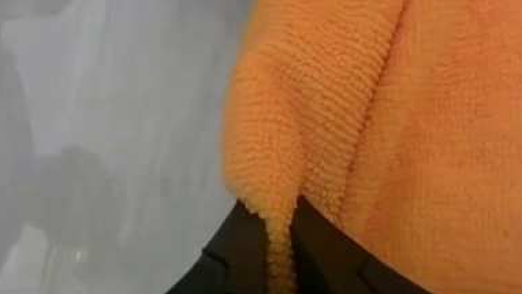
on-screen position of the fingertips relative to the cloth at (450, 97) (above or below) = below
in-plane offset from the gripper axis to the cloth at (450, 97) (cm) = 4.4 right, then 2.6 up
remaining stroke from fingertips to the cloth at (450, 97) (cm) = 1.4
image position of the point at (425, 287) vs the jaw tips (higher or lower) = lower
